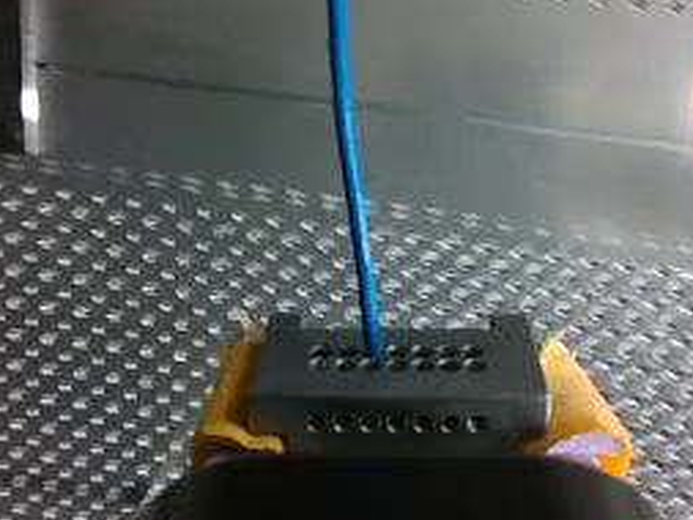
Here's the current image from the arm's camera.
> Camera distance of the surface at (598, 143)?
0.443 m
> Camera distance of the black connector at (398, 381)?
0.115 m
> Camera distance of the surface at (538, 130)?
0.444 m
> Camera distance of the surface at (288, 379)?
0.116 m
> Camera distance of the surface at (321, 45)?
0.442 m
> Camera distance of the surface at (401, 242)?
0.469 m
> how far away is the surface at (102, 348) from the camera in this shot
0.504 m
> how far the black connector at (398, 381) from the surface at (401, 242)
0.356 m
